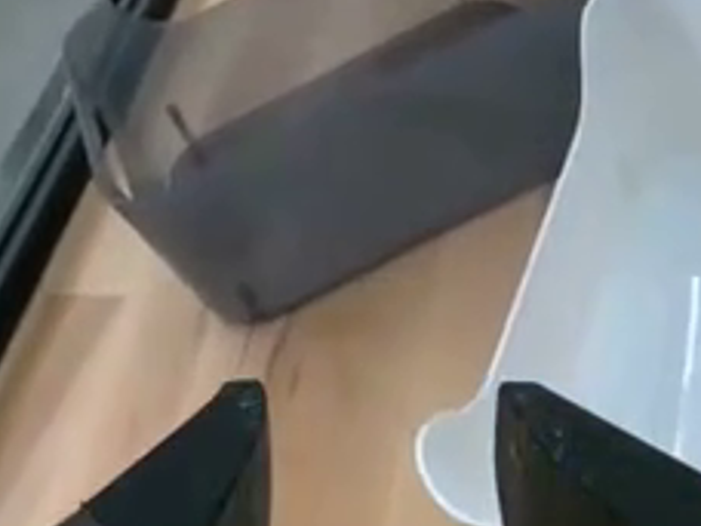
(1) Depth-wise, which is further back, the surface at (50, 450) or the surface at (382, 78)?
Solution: surface at (50, 450)
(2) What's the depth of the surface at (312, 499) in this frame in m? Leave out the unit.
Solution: 0.327
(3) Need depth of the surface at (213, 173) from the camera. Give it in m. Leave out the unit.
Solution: 0.324
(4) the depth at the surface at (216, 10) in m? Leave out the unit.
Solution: 0.432
